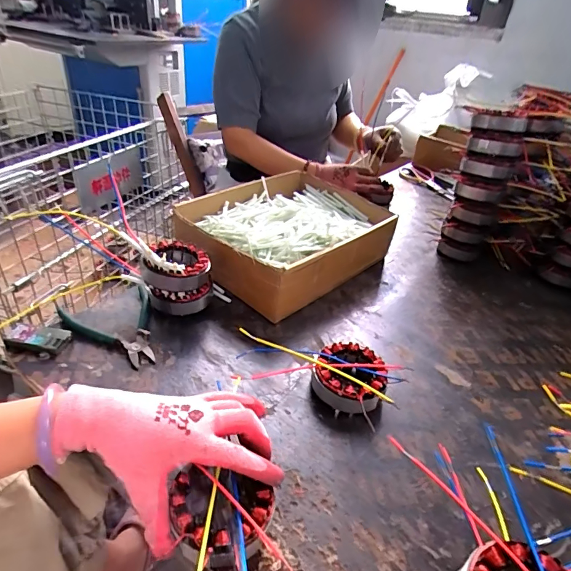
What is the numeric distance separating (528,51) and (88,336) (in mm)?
1848

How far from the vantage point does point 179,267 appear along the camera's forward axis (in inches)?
20.18

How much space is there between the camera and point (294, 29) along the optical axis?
2.822ft

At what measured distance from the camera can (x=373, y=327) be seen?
596mm

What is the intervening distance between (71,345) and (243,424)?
0.275 metres

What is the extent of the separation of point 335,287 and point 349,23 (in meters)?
0.652

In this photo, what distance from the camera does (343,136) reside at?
122.2cm

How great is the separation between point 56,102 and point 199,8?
0.881m

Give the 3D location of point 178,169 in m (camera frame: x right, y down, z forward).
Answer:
(-0.372, -0.404, 1.425)

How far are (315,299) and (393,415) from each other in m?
0.216

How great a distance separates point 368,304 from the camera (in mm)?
640

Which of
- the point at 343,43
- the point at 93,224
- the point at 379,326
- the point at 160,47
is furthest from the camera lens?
the point at 160,47

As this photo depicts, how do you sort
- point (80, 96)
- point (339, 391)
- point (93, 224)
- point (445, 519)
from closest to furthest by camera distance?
1. point (445, 519)
2. point (339, 391)
3. point (93, 224)
4. point (80, 96)

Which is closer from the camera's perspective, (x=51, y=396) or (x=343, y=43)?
(x=51, y=396)

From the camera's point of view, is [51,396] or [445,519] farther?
[445,519]

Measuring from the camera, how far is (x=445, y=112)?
1.370 metres

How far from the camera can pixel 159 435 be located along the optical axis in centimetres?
32.3

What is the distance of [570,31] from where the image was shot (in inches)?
59.42

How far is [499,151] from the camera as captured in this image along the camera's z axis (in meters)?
0.683

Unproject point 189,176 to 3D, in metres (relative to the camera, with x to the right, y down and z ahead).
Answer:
(-0.334, -0.379, 1.427)

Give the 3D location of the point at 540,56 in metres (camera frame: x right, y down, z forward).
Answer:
(0.978, -0.879, 1.569)

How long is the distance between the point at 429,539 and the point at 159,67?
6.898ft
